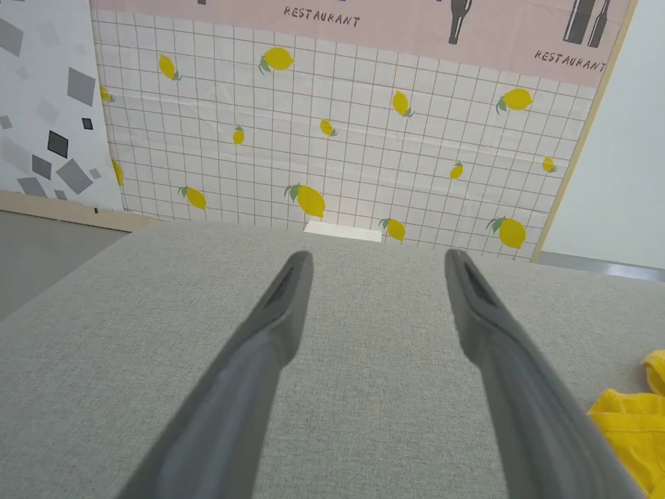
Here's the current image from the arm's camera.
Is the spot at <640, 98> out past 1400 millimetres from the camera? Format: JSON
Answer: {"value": false}
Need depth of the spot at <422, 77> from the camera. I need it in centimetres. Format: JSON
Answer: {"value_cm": 79.0}
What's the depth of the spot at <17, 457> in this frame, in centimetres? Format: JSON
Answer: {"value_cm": 20.6}
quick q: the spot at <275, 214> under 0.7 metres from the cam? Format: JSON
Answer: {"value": false}
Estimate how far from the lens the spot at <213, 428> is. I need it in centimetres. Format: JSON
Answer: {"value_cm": 6.1}
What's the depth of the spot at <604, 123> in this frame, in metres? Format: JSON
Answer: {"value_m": 0.920}
